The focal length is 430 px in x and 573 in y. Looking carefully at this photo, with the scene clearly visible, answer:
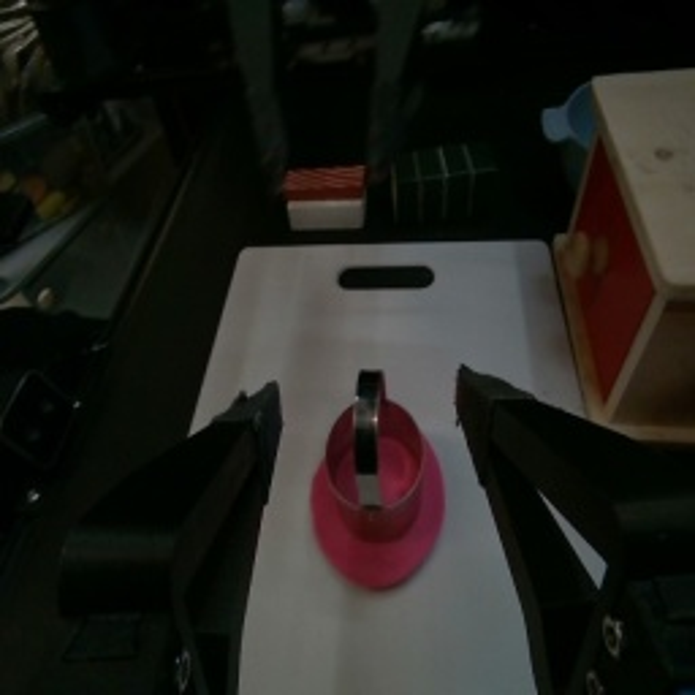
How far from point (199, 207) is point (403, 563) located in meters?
0.368

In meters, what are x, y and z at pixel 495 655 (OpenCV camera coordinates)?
(0.077, 0.117, 0.214)

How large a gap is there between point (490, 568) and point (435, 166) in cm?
24.7

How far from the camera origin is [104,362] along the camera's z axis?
365 millimetres

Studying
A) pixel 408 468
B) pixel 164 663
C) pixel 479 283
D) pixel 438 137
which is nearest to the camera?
pixel 164 663

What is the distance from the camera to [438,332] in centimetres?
32.7

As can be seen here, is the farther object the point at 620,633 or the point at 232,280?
the point at 232,280

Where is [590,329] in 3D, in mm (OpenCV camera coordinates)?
(167, -9, 286)

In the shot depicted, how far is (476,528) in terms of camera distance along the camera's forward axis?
249 mm

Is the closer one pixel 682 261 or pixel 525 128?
pixel 682 261

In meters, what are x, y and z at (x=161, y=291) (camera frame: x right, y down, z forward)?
(-0.176, -0.040, 0.405)

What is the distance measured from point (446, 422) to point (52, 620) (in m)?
0.264

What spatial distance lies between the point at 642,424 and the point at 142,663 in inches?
11.21

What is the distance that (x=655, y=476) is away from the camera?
0.077 metres

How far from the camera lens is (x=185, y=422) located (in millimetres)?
321

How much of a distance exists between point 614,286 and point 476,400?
0.175 meters

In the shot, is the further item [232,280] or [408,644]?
[232,280]

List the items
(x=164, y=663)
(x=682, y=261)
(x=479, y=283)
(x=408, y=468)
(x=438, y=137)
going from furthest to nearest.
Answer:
1. (x=438, y=137)
2. (x=479, y=283)
3. (x=408, y=468)
4. (x=682, y=261)
5. (x=164, y=663)

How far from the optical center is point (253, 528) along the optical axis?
0.379 feet

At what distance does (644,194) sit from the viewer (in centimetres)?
21.7

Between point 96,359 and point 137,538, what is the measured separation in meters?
0.342

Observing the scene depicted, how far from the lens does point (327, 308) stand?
359 mm

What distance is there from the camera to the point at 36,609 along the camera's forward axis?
0.861ft
